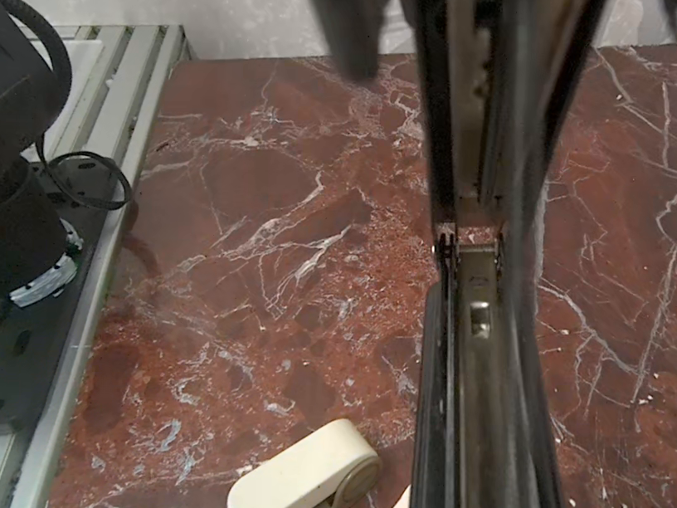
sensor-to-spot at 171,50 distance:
23.5 in
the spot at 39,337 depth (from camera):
14.1 in
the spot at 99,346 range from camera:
14.3 in
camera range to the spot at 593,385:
11.7 in
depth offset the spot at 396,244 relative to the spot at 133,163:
-3.5 in
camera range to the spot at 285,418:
12.4 in
